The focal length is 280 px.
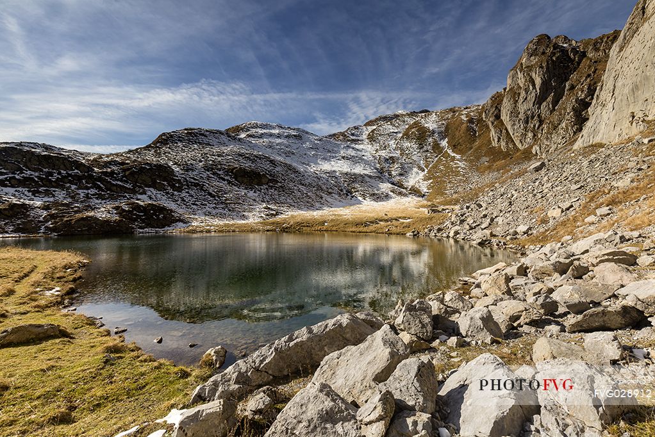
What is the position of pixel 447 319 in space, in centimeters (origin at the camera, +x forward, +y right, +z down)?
(1282, 546, 458)

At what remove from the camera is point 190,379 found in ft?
35.4

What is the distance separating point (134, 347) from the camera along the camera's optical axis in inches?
537

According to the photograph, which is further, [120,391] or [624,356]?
[120,391]

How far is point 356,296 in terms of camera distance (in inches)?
863

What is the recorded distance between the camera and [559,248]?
83.8 ft

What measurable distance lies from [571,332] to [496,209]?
1807 inches

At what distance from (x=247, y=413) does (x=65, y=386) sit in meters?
8.26

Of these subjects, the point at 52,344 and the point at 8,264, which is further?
the point at 8,264

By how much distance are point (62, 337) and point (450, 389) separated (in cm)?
1801

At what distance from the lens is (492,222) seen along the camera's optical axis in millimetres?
47905

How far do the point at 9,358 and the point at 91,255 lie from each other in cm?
3545

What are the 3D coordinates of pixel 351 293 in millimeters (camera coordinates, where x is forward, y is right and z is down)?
(22915, 1953, 6056)

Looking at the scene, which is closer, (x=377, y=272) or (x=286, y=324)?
(x=286, y=324)

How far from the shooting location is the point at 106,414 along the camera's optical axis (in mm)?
8415

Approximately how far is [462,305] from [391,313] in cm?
376

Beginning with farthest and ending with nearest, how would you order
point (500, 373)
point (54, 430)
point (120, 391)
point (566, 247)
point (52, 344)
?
point (566, 247)
point (52, 344)
point (120, 391)
point (54, 430)
point (500, 373)

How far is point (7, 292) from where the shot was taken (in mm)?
20197

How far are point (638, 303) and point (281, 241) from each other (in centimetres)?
5279

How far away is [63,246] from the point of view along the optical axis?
4973 cm

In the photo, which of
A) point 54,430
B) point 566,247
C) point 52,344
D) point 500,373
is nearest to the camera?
point 500,373

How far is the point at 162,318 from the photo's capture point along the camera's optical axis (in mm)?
17948

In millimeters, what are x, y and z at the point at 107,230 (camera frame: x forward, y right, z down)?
(75197, -58497, 3308)
